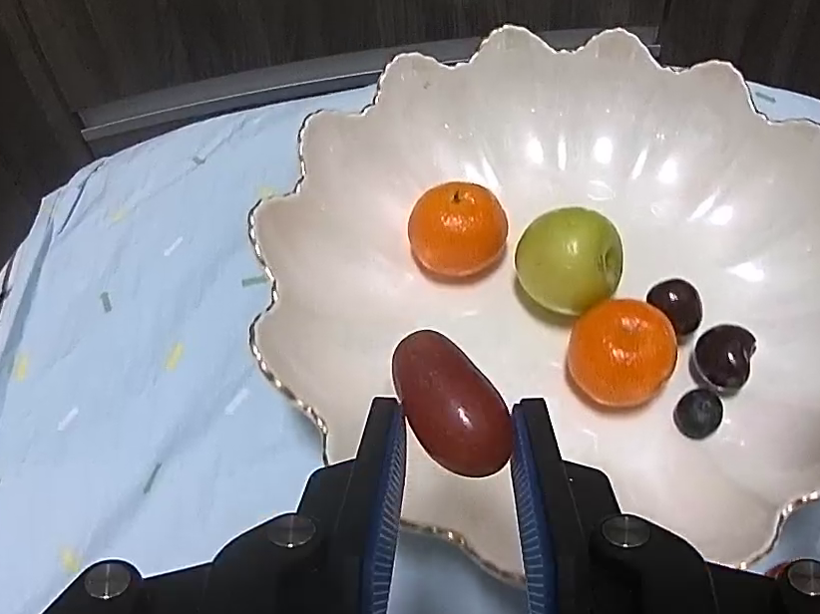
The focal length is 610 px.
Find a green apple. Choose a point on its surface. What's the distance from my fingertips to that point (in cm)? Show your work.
Where the fingertips would meet: at (454, 420), depth ≈ 13.1 cm
Green apple: at (566, 255), depth ≈ 26.1 cm
Forward = object depth − fingertip depth = 26.1 − 13.1 = 13.0 cm
Right of the fingertips ≈ 4.8 cm
Down from the fingertips ≈ -3.7 cm
Distance = √(forward² + right² + down²) = √(13.0² + 4.8² + (-3.7)²) = 14.3 cm
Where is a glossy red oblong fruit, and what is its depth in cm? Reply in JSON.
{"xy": [455, 409], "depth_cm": 11.6}
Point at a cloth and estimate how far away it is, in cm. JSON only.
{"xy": [128, 427], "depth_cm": 25.7}
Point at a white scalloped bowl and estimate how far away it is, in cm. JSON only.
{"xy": [721, 197], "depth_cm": 31.5}
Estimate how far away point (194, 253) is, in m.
0.33
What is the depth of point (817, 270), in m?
0.27
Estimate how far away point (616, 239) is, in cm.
27.1
